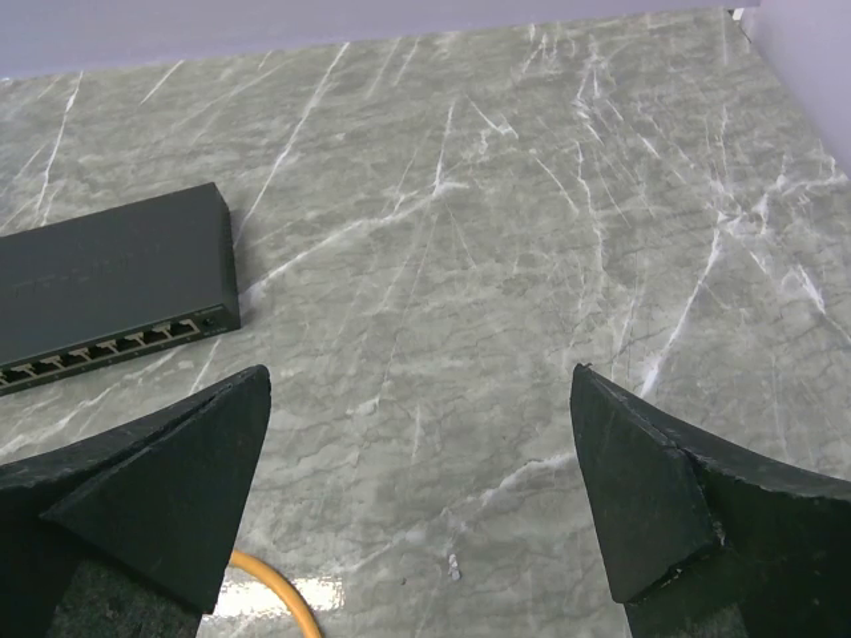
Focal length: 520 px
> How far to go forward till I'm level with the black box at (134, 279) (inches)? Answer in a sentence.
Along where the gripper points, the separation between its tips and the black box at (134, 279) is 4.5 inches.
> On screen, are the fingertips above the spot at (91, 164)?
No.
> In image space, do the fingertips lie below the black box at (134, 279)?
Yes.
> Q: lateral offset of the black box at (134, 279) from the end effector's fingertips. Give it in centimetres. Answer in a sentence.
With respect to the gripper tips, the lateral displacement of the black box at (134, 279) is 16.0 centimetres to the left.
